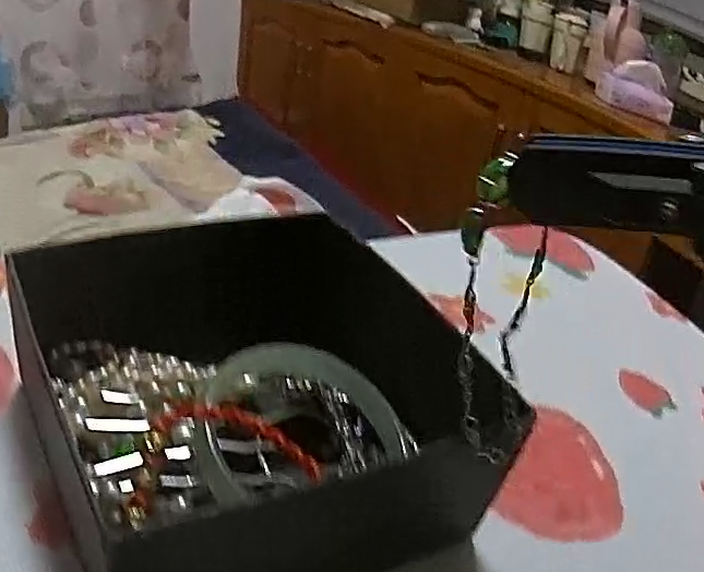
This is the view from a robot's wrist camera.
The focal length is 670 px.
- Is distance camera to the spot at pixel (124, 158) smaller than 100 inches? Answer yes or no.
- yes
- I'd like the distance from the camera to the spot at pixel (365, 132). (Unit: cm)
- Looks like 187.2 centimetres.
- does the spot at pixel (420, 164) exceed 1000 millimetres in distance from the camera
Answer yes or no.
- yes
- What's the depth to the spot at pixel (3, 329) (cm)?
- It's 25.7 centimetres away.
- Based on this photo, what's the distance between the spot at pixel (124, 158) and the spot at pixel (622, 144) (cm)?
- My estimate is 114.7 centimetres.
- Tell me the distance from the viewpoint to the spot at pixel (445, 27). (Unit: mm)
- Depth: 1657 millimetres.
